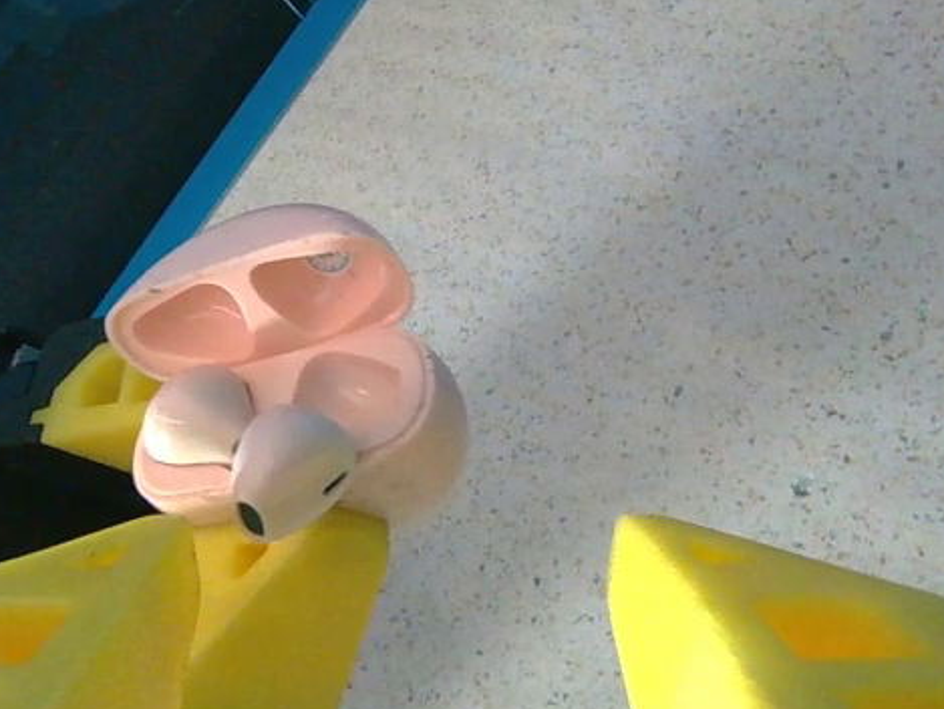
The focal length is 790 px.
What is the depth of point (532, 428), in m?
0.38
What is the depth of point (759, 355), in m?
0.34
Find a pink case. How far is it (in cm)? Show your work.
Pixel: (290, 295)
Endpoints: (179, 247), (466, 438)
Span in pixels = √((466 − 179)² + (438 − 247)²) = 345 px
True span ≈ 4.9 cm
Distance = focal length × true span / span in pixels = 790 × 4.9 / 345 = 11.2 cm
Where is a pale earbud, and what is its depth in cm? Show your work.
Pixel: (294, 460)
Endpoints: (238, 517), (334, 421)
Span in pixels = √((334 − 238)² + (517 − 421)²) = 136 px
True span ≈ 1.6 cm
Distance = focal length × true span / span in pixels = 790 × 1.6 / 136 = 9.3 cm
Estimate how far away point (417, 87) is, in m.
0.57
